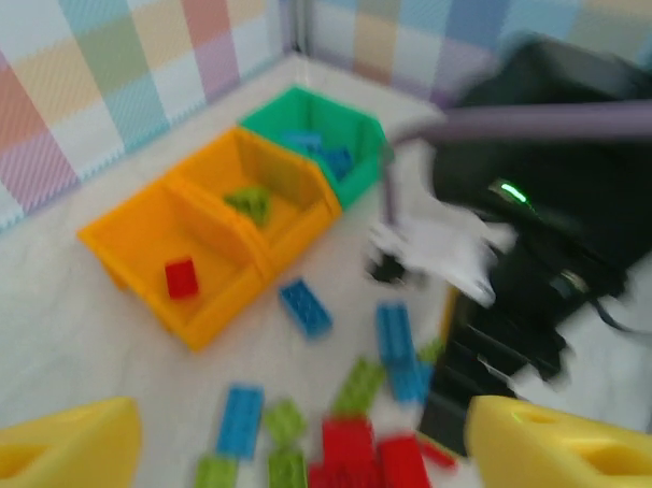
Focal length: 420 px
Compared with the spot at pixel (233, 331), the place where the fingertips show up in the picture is lower.
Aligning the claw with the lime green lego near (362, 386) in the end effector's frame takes 6 cm to the right and 21 cm down.
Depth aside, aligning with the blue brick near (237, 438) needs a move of 6 cm to the left and 23 cm down.
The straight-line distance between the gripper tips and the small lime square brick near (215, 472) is 31 cm.
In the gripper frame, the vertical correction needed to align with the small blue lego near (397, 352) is 19 cm down.
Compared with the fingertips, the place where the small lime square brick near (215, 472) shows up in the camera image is lower.
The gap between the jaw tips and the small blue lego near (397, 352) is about 34 cm.
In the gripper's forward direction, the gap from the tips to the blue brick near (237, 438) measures 20 cm.
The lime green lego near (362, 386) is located 33 cm from the end effector's fingertips.
